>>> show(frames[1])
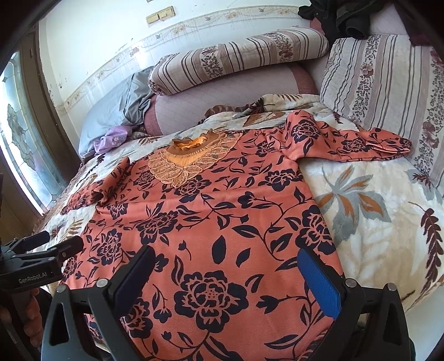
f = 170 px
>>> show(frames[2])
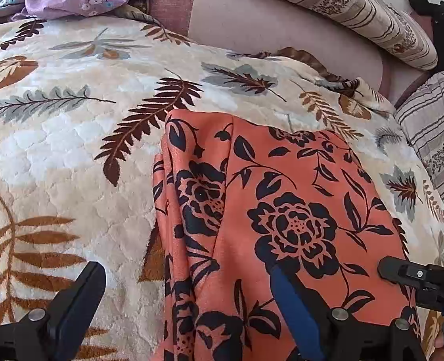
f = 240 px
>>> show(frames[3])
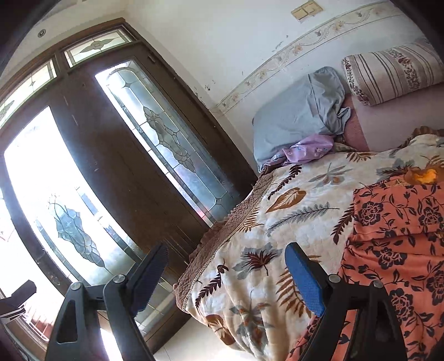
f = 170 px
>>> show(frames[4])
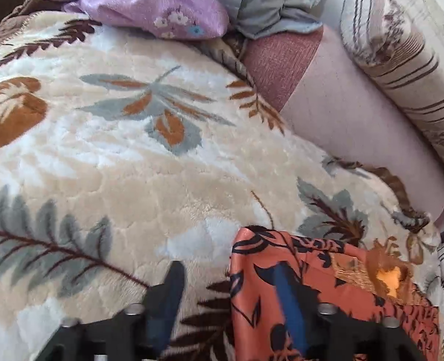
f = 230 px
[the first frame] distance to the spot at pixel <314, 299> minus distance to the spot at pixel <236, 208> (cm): -10.7
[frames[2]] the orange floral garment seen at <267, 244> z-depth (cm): 14.8
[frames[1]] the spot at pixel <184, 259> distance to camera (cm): 19.5
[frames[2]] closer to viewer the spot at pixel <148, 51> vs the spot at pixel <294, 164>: spot at pixel <294, 164>
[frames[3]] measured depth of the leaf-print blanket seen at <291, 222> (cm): 49.9
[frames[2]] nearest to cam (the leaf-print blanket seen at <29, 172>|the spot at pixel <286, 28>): leaf-print blanket seen at <29, 172>
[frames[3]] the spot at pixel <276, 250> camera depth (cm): 44.2
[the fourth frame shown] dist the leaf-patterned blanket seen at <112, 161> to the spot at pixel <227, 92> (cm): 20.1
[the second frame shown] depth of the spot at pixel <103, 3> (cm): 35.4
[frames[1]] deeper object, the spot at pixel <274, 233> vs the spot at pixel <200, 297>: spot at pixel <274, 233>
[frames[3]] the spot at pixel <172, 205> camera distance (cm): 100.3
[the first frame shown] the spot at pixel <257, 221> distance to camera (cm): 21.0
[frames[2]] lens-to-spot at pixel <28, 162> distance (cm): 17.1
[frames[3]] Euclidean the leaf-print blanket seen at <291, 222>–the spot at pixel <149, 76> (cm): 137.6
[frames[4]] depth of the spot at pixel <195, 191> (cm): 17.3
